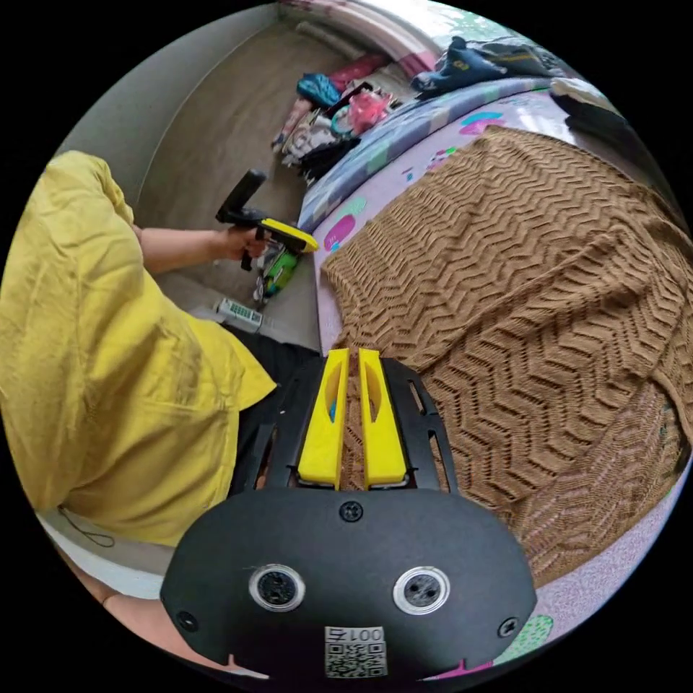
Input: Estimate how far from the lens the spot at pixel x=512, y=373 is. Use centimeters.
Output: about 13.6 centimeters
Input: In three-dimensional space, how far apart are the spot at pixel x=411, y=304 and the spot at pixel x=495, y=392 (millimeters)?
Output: about 143 millimeters
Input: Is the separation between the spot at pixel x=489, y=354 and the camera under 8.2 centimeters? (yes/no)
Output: no
